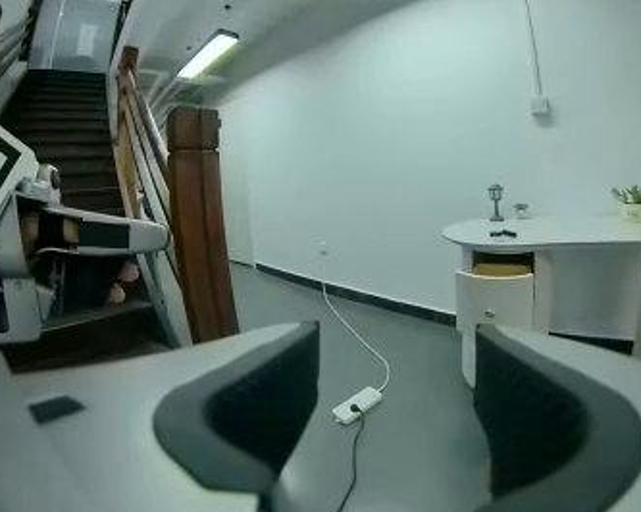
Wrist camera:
<question>how far between the spot at x=568, y=305 and the spot at x=233, y=126
Answer in feet.</question>
<answer>12.5 feet</answer>
<question>In the actual world, the spot at x=449, y=81 is how far from the spot at x=349, y=280 (feet)?</question>
<answer>5.6 feet</answer>
<question>Please determine how far apart the spot at x=389, y=241 and the spot at x=343, y=87 are. Answer in feet.</question>
<answer>4.1 feet</answer>
